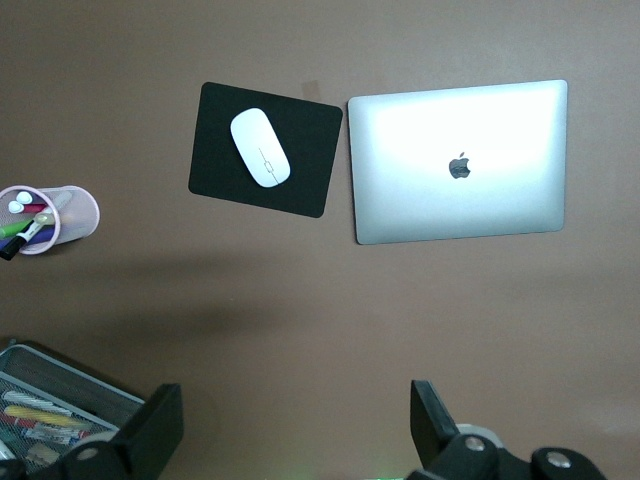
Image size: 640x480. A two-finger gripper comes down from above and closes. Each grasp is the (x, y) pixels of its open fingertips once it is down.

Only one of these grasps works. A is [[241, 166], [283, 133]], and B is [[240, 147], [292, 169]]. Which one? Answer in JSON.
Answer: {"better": "A", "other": "finger_hits_object"}

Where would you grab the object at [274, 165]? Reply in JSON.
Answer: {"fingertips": [[238, 160], [285, 137]]}

